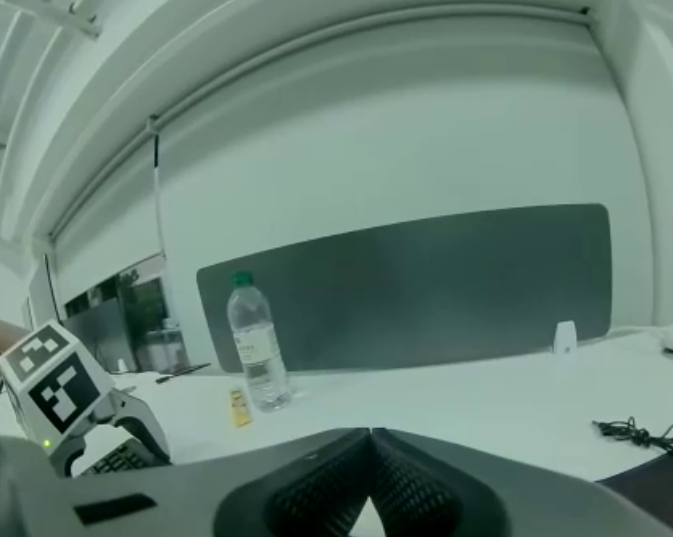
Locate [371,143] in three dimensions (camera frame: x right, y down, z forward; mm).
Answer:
(90, -358, 669)

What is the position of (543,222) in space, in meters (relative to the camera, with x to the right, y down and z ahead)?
(0.317, -0.084, 0.302)

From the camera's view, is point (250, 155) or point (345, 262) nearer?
point (345, 262)

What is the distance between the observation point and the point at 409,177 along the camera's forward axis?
0.636 meters

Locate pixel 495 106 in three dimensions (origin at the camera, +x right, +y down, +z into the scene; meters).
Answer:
(0.418, -0.475, 0.547)

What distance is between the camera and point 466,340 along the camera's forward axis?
0.353 metres

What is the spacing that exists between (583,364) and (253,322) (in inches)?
20.13

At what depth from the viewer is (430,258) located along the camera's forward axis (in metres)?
0.363

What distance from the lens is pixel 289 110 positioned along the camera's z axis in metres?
0.756

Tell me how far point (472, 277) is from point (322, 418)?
1.015 feet

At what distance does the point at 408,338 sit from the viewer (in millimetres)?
383

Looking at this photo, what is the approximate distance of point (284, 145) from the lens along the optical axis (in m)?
0.762

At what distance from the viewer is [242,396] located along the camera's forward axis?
411 mm

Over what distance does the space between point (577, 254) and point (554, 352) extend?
6.77 inches

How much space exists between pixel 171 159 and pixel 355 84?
80.1cm

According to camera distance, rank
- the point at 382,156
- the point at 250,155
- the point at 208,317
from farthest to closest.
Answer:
the point at 250,155 → the point at 382,156 → the point at 208,317

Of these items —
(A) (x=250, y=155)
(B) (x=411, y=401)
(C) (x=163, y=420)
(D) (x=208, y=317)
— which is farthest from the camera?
(A) (x=250, y=155)

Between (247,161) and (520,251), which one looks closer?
(520,251)

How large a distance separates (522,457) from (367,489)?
7.30 inches

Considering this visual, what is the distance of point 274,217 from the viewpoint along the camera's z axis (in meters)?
0.776

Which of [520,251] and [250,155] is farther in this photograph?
[250,155]

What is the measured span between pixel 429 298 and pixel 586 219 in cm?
30.3

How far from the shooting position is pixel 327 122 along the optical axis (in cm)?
71.2
